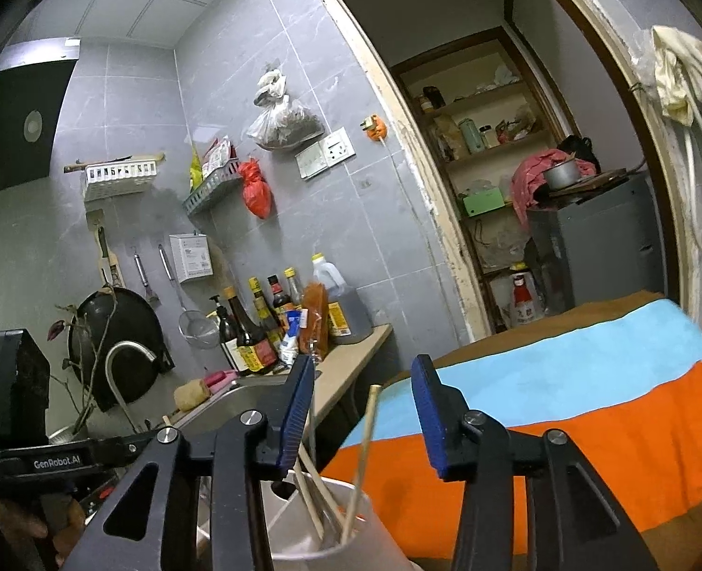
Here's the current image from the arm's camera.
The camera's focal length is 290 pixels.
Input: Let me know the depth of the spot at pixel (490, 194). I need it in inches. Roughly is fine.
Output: 62 inches
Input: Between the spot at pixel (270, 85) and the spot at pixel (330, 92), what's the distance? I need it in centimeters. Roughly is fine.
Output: 17 centimeters
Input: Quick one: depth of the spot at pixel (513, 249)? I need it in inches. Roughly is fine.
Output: 65 inches
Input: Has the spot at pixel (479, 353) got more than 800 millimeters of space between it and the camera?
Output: No
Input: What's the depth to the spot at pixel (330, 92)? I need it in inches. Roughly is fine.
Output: 26 inches
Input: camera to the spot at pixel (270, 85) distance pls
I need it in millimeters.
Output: 650 millimeters
